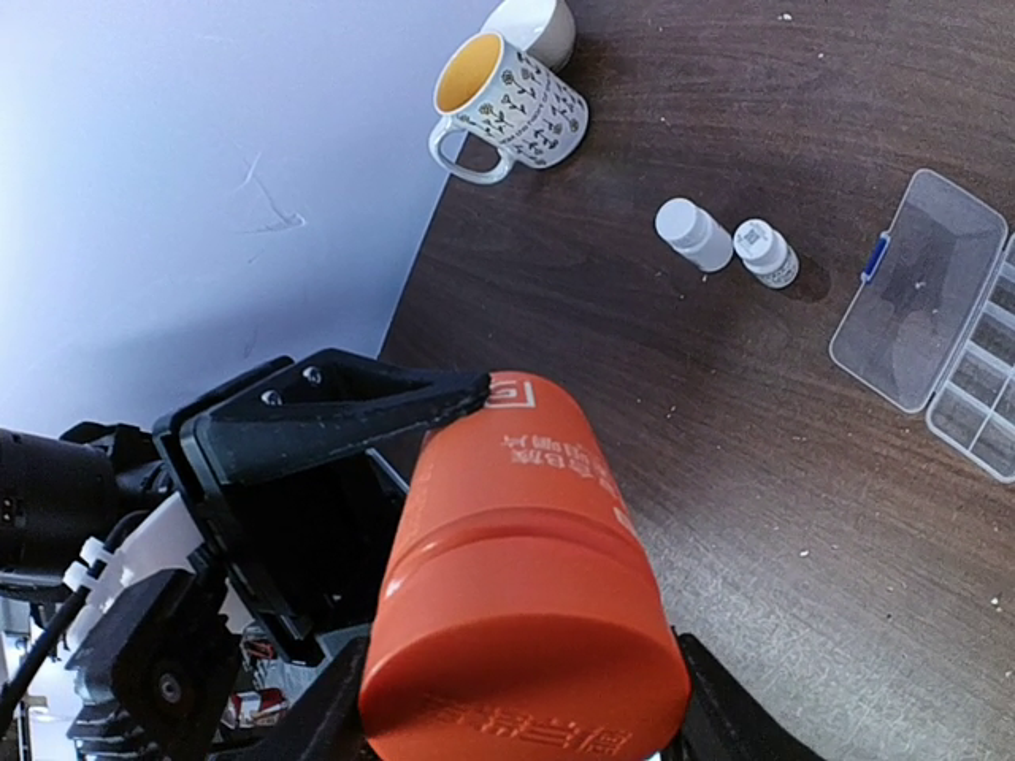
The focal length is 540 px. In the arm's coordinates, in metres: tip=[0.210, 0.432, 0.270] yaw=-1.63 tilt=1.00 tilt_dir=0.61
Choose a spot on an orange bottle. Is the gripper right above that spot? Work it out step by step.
Orange bottle: at (524, 646)
Where the gripper would land: (829, 560)
Gap right in the picture: about 0.023 m (measured parallel to the ground, though from here the point appears left of the landing spot)
Gap up in the picture: about 0.010 m (measured parallel to the ground, though from here the point appears below the landing spot)
Picture right, in the arm's axes = (cos(yaw), sin(yaw)) = (cos(-1.63), sin(-1.63)) = (-0.059, -0.998)
Picture up, in the arm's axes = (-sin(yaw), cos(yaw)) = (0.998, -0.059)
Move = gap right * picture right + gap up * picture up = 0.023 * (-0.059, -0.998) + 0.010 * (0.998, -0.059) = (0.009, -0.024) m
Target = tip + move = (0.210, 0.432) + (0.009, -0.024) = (0.219, 0.408) m
Length of the move = sqrt(0.009^2 + (-0.024)^2) = 0.026 m
Lined up (within 0.02 m)? 0.026 >= 0.02, so no
